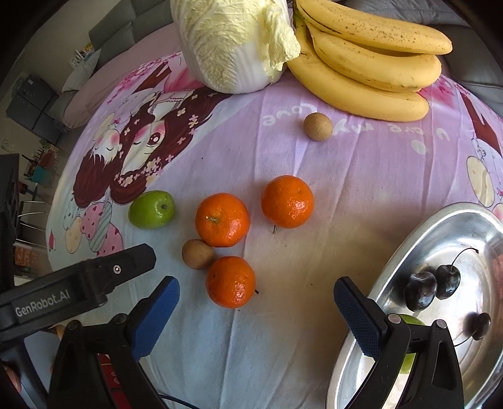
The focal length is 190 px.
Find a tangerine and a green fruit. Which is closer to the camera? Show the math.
Tangerine: pixel (287, 203), depth ≈ 12.1 cm
Green fruit: pixel (152, 209), depth ≈ 15.1 cm
Comparison: 12.1 < 15.1
Closer: tangerine
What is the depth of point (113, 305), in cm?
16.7
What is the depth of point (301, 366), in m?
0.112
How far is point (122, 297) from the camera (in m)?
0.165
